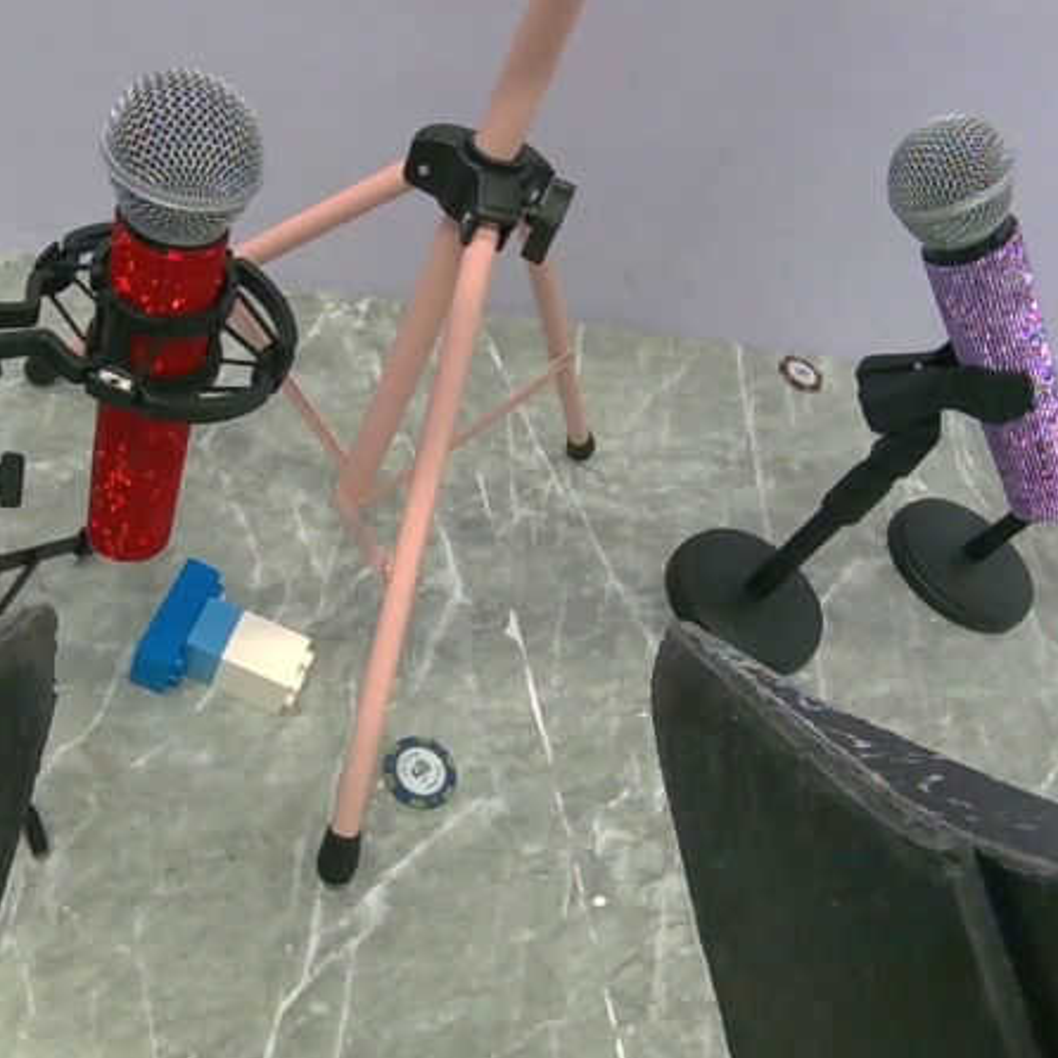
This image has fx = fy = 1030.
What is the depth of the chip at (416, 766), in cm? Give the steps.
True size ≈ 3.9 cm
Endpoints: (403, 739), (437, 807)
Size in the image = √((437 − 403)² + (807 − 739)²) = 76 px
Distance = focal length × true size / size in the image = 1030 × 3.9 / 76 = 52.9 cm
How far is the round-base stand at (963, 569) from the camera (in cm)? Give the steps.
True size ≈ 11.3 cm
Endpoints: (902, 508), (1016, 622)
Size in the image = √((1016 − 902)² + (622 − 508)²) = 161 px
Distance = focal length × true size / size in the image = 1030 × 11.3 / 161 = 72.3 cm
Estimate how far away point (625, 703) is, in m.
0.610
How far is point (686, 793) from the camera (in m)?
0.131
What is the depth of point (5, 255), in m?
0.687
